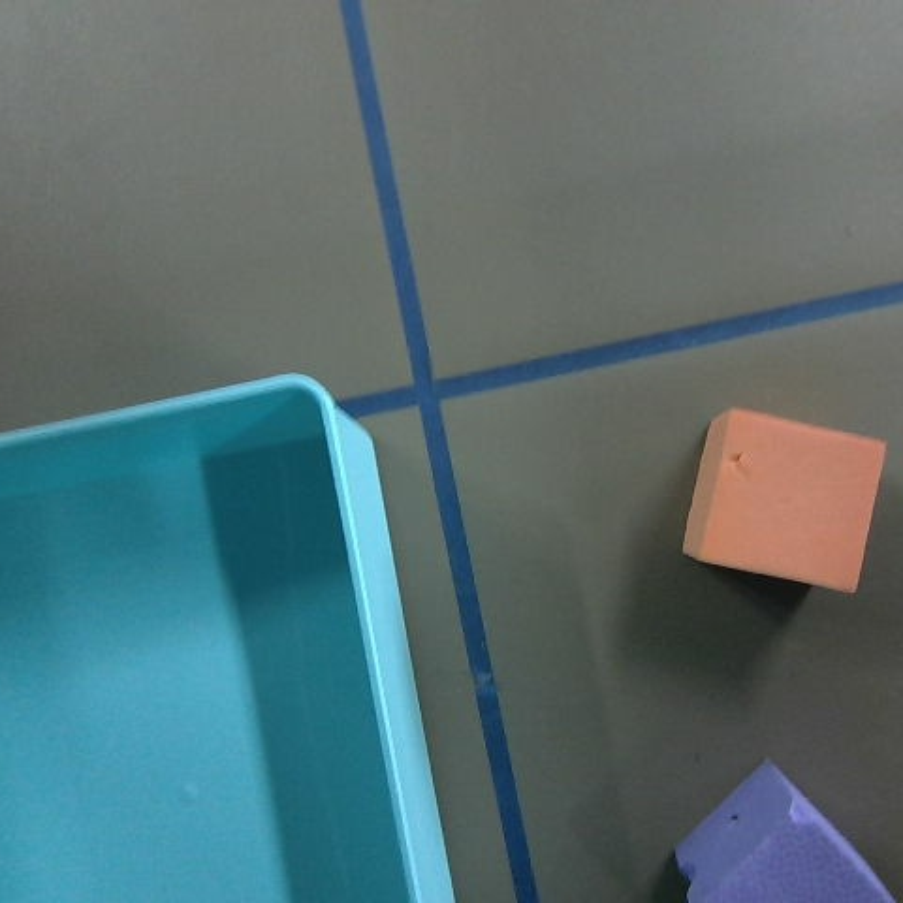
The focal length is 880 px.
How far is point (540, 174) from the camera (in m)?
0.410
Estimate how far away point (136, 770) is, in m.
0.405
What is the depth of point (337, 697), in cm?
40.4
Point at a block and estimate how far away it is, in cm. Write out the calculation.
Location: (787, 488)
Opposite edges: (768, 575), (800, 424)
Size in pixels = sqrt((800 - 768)^2 + (575 - 424)^2) = 154 px
True size: about 6.1 cm
Distance = focal length * true size / size in pixels = 880 * 6.1 / 154 = 34.9 cm
